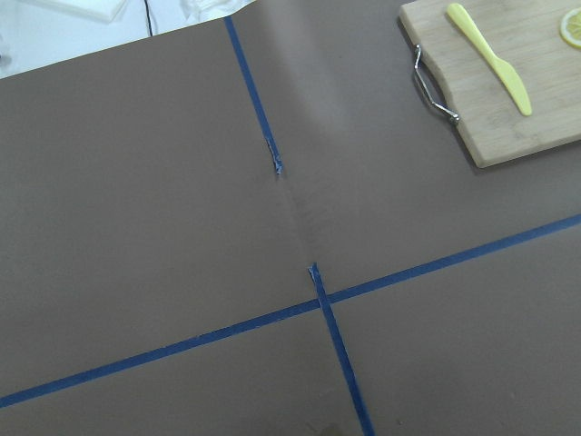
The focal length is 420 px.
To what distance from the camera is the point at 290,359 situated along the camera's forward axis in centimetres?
41.5

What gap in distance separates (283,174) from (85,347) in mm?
276

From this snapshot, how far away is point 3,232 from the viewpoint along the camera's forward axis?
1.561ft

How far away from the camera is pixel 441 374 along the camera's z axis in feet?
1.32

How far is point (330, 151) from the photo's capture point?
0.49 m

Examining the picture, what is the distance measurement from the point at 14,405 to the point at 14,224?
194mm

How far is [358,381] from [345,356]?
26 millimetres

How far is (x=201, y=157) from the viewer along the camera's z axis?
49.6 centimetres

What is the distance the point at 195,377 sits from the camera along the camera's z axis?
1.358 ft

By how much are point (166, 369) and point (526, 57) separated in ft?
1.75

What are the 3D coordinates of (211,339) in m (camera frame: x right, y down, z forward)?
(-0.080, 0.120, 0.425)

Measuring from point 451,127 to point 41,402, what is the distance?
0.53m

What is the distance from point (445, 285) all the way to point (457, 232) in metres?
0.06

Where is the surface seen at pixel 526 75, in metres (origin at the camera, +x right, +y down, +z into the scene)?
(0.276, -0.169, 0.493)

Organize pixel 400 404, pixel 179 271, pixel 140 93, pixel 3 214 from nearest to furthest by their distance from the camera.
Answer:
1. pixel 400 404
2. pixel 179 271
3. pixel 3 214
4. pixel 140 93

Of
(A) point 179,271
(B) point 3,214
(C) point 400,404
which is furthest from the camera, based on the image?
(B) point 3,214

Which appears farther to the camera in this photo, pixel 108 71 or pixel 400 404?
pixel 108 71

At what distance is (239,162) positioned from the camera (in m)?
0.49

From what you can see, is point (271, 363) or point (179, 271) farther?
point (179, 271)

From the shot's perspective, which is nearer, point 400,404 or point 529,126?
point 400,404

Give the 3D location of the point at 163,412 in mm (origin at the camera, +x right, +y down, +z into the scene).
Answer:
(-122, 185, 404)

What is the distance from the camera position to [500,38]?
0.51 metres

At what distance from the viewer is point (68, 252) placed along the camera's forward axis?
46.4 centimetres
